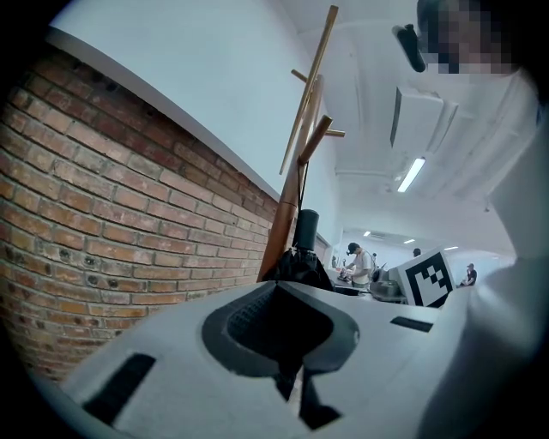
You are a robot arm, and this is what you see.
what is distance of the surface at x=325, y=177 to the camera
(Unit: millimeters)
1782 mm.

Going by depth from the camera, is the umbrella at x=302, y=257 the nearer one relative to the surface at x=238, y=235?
Yes.

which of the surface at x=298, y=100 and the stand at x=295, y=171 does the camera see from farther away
The surface at x=298, y=100.

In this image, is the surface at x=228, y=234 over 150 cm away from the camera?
No.

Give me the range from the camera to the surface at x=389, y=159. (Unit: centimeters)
194.3 cm.

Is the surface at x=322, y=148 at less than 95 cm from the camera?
No.

